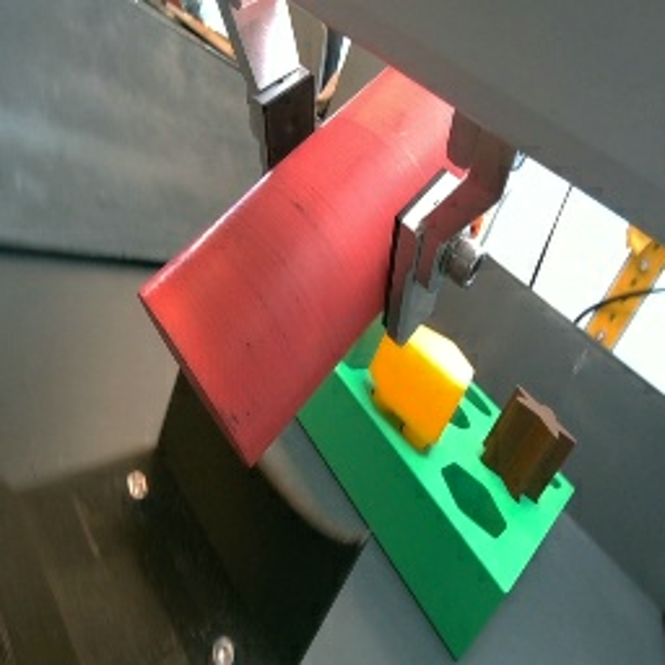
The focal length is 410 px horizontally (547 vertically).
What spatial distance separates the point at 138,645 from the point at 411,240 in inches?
6.27

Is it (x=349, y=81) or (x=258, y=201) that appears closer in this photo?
(x=258, y=201)

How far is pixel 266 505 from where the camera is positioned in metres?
0.187

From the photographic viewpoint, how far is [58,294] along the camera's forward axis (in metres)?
0.293

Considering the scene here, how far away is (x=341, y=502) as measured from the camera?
0.970ft

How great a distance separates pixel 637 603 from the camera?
0.419 meters

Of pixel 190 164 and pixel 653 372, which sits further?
pixel 653 372

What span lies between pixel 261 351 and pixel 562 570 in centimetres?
41.5

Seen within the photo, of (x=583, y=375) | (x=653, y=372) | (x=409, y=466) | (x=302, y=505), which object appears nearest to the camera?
(x=302, y=505)

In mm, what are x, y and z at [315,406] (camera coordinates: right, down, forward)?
(-8, 45, 325)

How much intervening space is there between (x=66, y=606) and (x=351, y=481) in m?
0.187

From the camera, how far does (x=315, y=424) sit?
1.065 feet

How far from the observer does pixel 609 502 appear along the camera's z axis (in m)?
0.464

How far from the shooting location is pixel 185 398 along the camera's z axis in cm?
21.8

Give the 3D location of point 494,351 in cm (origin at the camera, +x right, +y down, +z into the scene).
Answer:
(22.7, 2.0, 54.0)

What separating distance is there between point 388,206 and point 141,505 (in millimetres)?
169

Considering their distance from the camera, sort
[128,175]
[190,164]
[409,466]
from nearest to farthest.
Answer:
[409,466] → [128,175] → [190,164]

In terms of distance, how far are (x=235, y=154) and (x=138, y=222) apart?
15.9cm

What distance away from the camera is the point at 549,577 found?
367 mm

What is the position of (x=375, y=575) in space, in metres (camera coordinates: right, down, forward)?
(0.033, 0.119, 0.263)

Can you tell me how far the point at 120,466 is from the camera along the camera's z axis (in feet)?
0.698

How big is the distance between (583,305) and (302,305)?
0.594 m

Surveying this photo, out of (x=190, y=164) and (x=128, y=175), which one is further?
(x=190, y=164)
